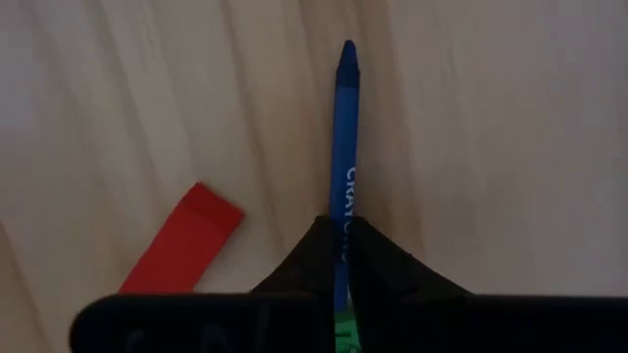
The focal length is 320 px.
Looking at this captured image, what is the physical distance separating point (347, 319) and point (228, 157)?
6.5 centimetres

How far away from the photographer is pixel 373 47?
10.1 centimetres

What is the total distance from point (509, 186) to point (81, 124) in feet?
0.469

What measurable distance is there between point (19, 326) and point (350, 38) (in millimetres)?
148

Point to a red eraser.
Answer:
[186, 240]

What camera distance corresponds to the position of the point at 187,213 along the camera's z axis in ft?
0.327

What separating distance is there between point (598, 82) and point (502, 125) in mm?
34

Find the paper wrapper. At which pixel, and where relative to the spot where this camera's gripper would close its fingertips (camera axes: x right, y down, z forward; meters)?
(344, 212), offset (-0.001, -0.009, -0.010)

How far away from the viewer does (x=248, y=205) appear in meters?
0.106

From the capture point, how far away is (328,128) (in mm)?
104

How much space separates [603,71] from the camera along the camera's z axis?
0.104 metres

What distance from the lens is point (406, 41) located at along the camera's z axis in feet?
0.330

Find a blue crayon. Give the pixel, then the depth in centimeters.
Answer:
(344,127), 9.0 centimeters

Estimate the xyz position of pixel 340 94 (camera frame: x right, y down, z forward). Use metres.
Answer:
(0.007, -0.024, 0.088)

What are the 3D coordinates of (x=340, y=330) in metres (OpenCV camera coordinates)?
(0.008, 0.050, 0.103)

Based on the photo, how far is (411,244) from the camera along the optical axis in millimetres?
110

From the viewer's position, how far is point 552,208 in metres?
0.110
